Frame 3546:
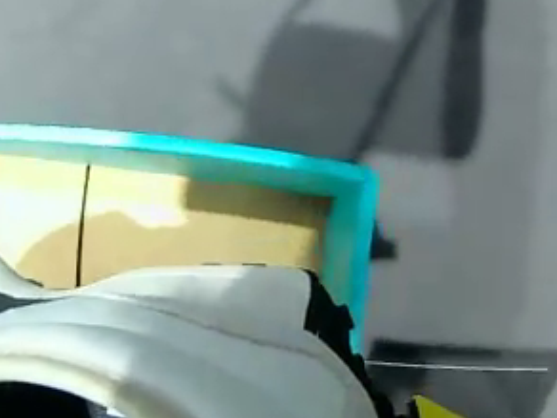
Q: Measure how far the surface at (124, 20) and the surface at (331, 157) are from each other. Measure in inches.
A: 9.3
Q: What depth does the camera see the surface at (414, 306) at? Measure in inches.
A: 12.6
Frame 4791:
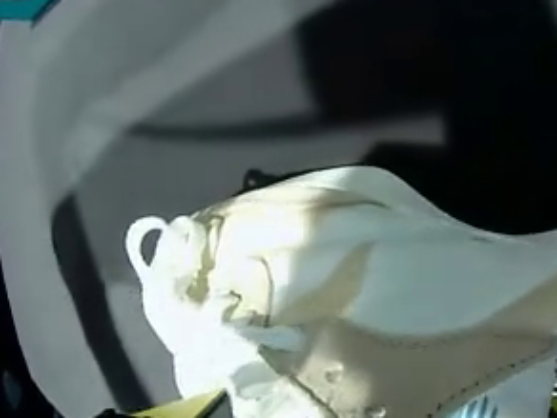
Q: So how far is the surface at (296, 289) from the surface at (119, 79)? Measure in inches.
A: 10.1
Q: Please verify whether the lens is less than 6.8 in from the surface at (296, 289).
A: Yes.
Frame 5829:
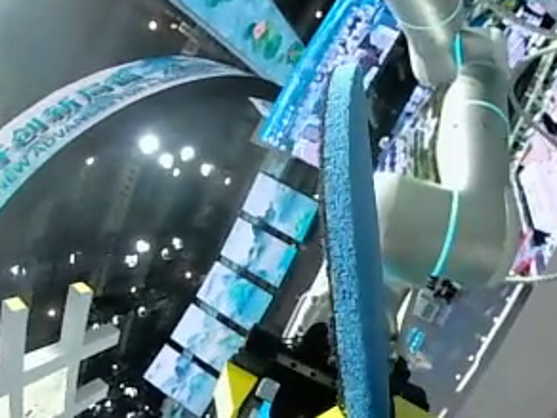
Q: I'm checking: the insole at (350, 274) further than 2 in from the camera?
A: Yes.
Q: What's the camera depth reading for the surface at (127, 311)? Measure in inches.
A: 248.8
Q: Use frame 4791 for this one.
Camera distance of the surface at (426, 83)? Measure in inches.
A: 6.2
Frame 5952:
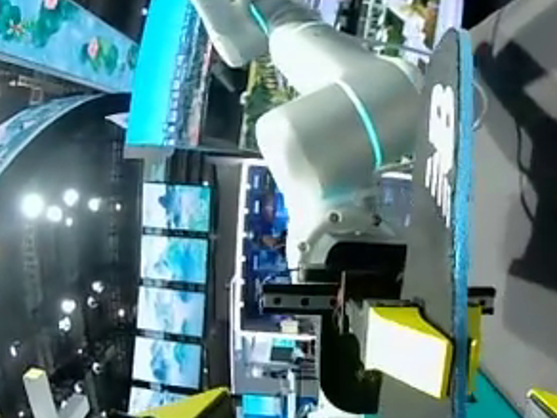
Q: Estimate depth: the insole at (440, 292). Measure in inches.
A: 5.1
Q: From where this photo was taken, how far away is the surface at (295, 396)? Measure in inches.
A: 226.7
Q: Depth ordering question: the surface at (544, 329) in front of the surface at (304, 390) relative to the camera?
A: Yes.
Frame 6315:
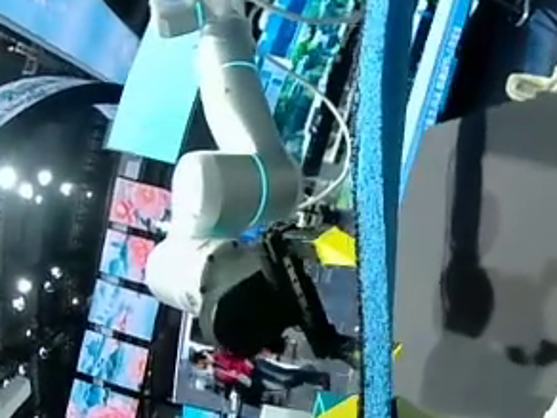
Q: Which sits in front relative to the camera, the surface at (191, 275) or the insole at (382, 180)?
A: insole at (382, 180)
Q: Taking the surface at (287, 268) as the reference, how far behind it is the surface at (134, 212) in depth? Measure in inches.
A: 233.8
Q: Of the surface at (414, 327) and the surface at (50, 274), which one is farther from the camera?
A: surface at (50, 274)
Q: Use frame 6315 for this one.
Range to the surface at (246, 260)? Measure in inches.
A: 15.6
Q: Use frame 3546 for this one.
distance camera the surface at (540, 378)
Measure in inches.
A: 12.4
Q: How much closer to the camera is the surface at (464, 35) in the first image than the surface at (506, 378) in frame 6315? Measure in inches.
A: 2.8
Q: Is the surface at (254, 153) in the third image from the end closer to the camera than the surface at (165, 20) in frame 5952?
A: No.
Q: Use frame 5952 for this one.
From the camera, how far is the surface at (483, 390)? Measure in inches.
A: 18.4
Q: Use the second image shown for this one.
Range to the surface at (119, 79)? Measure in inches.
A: 11.7
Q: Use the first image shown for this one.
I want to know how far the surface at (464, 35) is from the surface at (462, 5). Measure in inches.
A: 1.4
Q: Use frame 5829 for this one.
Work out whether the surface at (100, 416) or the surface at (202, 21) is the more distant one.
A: surface at (100, 416)
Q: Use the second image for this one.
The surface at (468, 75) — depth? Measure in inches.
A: 5.8
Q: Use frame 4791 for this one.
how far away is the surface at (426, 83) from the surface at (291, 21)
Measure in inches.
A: 3.2
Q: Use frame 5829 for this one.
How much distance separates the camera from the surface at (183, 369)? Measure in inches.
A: 265.9
